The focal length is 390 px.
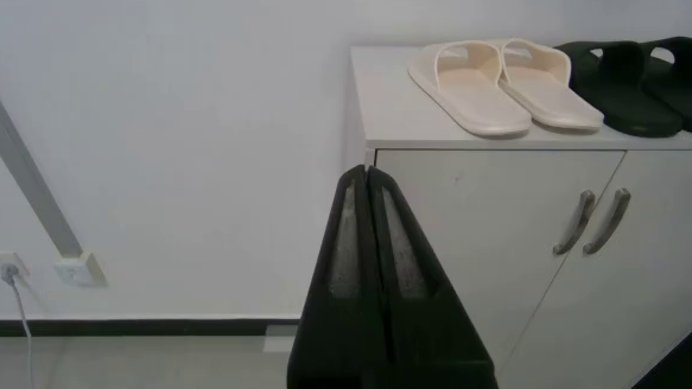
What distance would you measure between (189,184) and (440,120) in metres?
0.423

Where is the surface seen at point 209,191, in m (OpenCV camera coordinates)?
(-0.218, -0.005, 0.605)

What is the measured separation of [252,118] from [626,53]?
43.6cm

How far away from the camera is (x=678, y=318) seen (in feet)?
1.626

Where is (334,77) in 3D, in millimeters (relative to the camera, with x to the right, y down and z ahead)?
(-17, -155, 513)

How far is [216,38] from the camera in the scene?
473mm

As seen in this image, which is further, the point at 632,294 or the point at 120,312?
the point at 120,312

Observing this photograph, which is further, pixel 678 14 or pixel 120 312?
pixel 120 312

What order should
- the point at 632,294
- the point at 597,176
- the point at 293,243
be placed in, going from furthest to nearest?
the point at 293,243, the point at 632,294, the point at 597,176

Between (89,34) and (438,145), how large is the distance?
444 mm

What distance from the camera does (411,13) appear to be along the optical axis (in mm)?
480

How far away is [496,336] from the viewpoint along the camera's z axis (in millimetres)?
495

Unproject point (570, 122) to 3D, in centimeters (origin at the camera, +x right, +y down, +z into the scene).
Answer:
(18.1, -5.8, 31.4)

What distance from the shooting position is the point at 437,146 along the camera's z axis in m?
0.307

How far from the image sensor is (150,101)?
51.2cm

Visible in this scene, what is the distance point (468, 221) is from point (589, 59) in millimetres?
225

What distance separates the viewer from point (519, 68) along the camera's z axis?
0.383 m

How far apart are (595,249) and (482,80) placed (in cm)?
20.5

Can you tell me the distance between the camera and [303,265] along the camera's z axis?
71.9cm

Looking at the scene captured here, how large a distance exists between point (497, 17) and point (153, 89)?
18.06 inches

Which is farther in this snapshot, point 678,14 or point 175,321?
point 175,321

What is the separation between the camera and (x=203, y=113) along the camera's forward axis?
529mm

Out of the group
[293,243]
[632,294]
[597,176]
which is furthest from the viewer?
[293,243]
